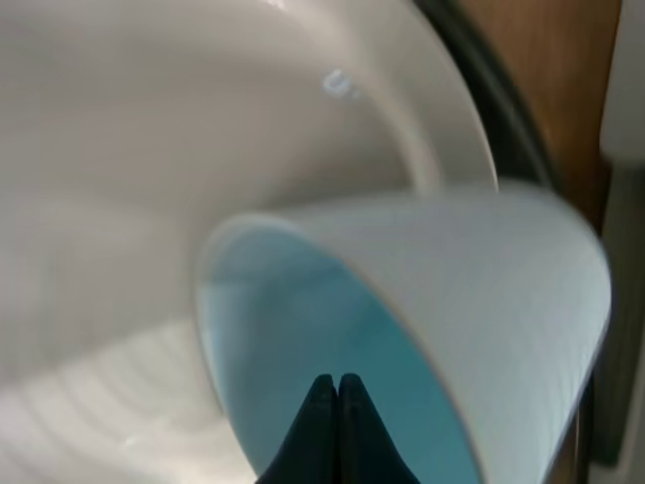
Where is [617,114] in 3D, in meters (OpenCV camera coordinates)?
(0.156, -0.067, 0.222)

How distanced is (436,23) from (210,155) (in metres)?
0.081

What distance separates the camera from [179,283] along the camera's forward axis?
0.114 m

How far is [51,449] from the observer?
0.101 m

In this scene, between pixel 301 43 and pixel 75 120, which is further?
pixel 301 43

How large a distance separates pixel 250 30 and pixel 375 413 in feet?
0.321

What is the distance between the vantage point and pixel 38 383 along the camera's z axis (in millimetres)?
99

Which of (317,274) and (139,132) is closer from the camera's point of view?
(139,132)

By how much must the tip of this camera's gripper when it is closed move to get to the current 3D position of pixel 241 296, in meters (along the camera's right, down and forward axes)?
(-0.026, -0.019, 0.027)

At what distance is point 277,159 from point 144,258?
4.5 cm

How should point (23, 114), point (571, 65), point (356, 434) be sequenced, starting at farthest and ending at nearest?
point (571, 65)
point (23, 114)
point (356, 434)

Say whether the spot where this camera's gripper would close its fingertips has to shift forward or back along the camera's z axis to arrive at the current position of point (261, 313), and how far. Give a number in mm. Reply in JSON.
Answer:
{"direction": "forward", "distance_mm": 30}

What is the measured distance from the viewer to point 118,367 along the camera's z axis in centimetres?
10.7

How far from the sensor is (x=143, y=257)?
0.357 ft

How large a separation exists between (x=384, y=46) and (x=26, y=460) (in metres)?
0.136

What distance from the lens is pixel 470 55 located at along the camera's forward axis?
0.460 feet

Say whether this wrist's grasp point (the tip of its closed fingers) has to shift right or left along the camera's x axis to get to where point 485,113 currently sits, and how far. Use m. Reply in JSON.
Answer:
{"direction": "right", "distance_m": 0.056}

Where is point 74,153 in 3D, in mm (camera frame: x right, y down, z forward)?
(-55, -20, 100)

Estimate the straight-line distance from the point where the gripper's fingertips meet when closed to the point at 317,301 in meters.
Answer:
0.041

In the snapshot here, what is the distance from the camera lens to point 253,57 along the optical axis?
11.7 centimetres

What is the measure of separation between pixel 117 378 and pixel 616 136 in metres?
0.248

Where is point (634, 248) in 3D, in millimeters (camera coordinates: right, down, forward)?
(152, 3, 204)

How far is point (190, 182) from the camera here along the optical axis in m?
0.114

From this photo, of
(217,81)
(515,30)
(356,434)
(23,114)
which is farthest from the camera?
(515,30)

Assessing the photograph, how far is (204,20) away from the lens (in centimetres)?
10.9

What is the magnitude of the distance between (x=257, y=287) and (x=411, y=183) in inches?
2.46

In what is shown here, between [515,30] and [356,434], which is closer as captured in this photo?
[356,434]
